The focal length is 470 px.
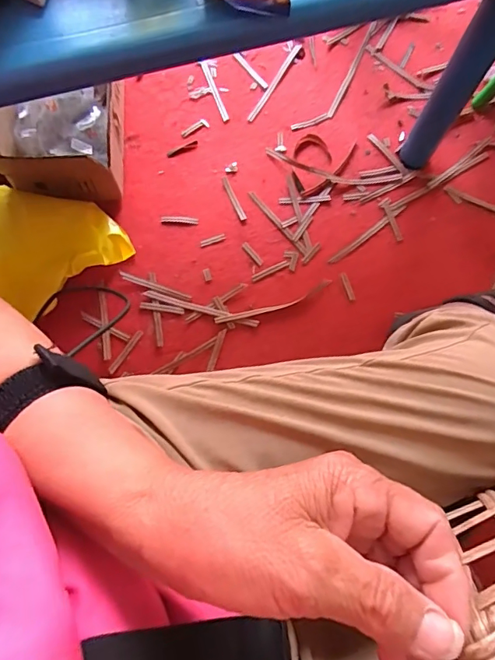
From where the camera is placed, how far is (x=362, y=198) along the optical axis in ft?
2.923

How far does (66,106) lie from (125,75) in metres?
0.471

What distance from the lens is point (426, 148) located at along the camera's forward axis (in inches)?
33.30

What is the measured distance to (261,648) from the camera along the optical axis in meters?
0.275

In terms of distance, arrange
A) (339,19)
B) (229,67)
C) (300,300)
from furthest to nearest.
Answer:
(229,67), (300,300), (339,19)

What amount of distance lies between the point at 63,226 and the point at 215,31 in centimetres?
48.6

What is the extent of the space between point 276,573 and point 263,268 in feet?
2.345

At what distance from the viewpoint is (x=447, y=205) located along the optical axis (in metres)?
0.887

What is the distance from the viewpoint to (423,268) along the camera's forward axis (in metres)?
0.869

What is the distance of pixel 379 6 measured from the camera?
43.2 cm

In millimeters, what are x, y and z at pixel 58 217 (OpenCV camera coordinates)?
(-316, -190, 792)

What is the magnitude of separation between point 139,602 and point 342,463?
12.3 cm

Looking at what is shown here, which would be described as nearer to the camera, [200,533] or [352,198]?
[200,533]

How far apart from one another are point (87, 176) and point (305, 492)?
0.697m

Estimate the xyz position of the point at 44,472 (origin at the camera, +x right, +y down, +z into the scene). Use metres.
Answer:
(-0.091, 0.063, 0.219)

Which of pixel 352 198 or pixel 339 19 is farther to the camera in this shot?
pixel 352 198

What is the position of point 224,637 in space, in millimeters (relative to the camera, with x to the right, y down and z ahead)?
(-12, 158, 257)

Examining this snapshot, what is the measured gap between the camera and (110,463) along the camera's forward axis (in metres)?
0.217

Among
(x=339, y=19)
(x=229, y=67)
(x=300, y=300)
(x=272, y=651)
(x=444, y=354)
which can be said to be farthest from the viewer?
(x=229, y=67)

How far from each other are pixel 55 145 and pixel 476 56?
677mm

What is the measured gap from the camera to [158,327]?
84.2 cm

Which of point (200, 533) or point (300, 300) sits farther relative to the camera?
point (300, 300)

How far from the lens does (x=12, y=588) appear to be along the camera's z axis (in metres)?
0.173
